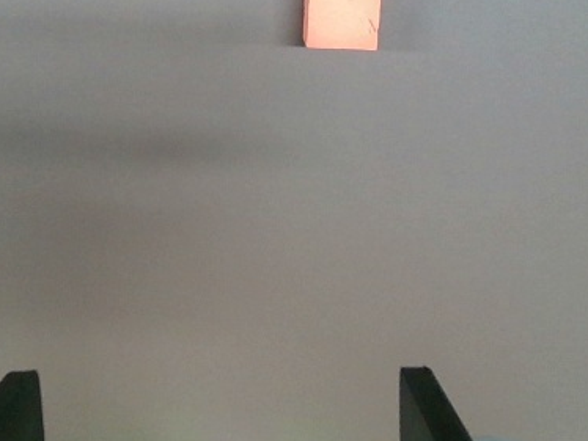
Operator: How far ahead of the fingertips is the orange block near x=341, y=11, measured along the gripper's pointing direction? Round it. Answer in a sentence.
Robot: Along where the gripper points, the separation between its tips and the orange block near x=341, y=11 is 35 cm.
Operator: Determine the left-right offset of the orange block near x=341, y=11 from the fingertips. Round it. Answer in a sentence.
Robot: Laterally, the orange block near x=341, y=11 lies away from the gripper tips by 8 cm to the right.
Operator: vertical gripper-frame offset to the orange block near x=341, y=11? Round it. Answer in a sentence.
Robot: To bring the jaws onto the orange block near x=341, y=11 vertically in the wrist view, the gripper should travel 14 cm up.
